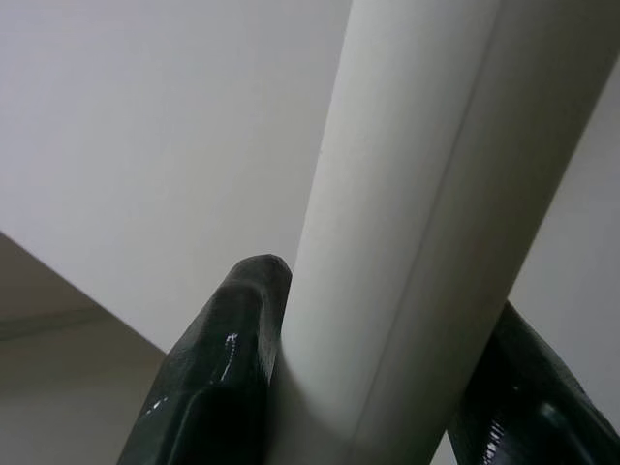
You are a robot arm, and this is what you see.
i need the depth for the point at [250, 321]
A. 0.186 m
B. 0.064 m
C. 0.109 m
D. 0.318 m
B
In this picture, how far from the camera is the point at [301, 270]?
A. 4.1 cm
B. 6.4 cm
B
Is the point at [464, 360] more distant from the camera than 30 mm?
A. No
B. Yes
B
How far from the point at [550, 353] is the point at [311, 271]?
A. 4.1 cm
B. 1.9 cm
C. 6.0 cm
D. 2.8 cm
A
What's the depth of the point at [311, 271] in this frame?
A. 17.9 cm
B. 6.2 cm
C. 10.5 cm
B
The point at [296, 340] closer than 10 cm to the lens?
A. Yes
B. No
A
